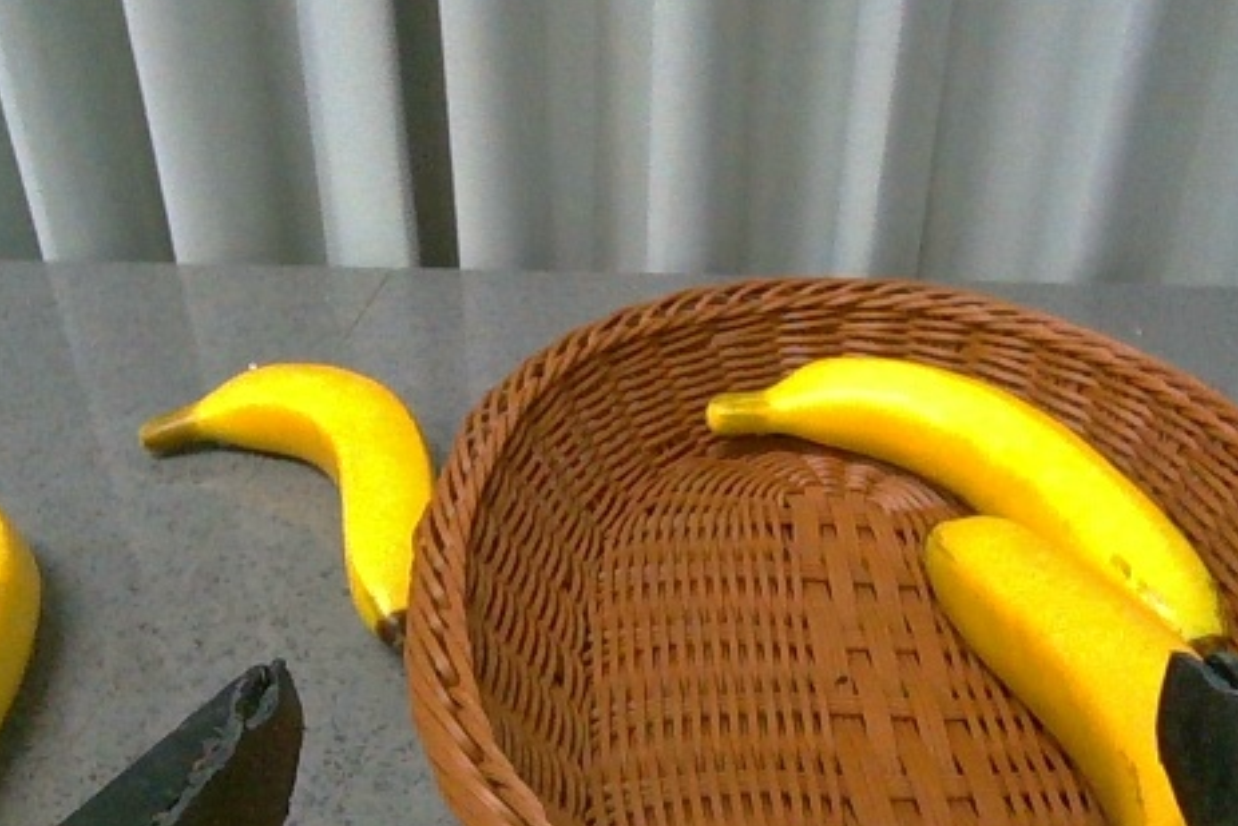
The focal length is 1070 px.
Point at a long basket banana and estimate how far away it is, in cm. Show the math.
Location: (934, 421)
Opposite edges: (785, 378), (1199, 559)
Span in pixels = √((1199 − 785)² + (559 − 378)²) = 452 px
Actual span ≈ 15.8 cm
Depth = focal length × actual span / span in pixels = 1070 × 15.8 / 452 = 37.4 cm
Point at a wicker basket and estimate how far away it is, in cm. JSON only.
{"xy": [712, 733], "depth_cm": 29.6}
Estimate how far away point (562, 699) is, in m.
0.30
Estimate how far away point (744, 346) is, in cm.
42.7
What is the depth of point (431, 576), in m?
0.27
